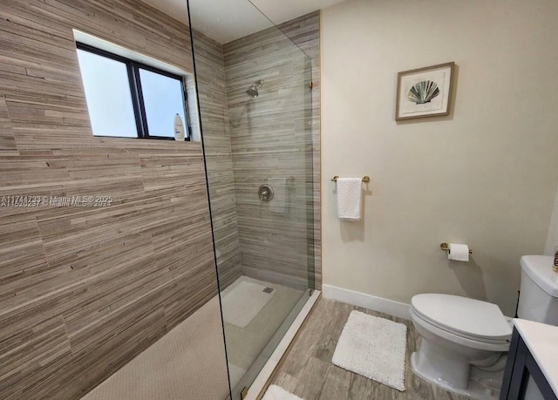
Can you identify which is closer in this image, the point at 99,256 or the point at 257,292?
the point at 99,256

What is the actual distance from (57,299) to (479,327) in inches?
89.4

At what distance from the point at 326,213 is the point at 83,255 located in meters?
1.73

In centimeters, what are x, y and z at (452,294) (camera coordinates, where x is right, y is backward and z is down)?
(128, -162, 69)

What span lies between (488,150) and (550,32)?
63cm

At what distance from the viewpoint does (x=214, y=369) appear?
149 cm

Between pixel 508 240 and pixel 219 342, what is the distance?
83.9 inches

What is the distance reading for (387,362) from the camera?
1443 millimetres

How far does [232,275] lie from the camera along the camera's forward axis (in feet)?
4.79

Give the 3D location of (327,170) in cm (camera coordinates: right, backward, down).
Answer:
(42, -189, -25)

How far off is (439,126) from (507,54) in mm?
469

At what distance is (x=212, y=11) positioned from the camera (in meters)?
1.21

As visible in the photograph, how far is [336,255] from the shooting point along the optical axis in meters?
2.00

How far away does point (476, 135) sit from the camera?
1395 millimetres

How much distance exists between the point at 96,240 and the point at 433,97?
2328mm

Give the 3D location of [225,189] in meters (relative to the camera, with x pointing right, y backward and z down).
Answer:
(-0.33, -1.35, -0.06)

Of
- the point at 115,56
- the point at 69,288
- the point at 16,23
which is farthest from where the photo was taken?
the point at 115,56

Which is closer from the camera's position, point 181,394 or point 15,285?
point 15,285

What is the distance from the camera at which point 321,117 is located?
5.98 feet

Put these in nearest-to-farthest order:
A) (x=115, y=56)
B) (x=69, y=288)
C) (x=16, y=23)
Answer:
1. (x=16, y=23)
2. (x=69, y=288)
3. (x=115, y=56)

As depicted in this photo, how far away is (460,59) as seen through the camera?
1.36 m

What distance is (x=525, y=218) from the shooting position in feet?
4.46
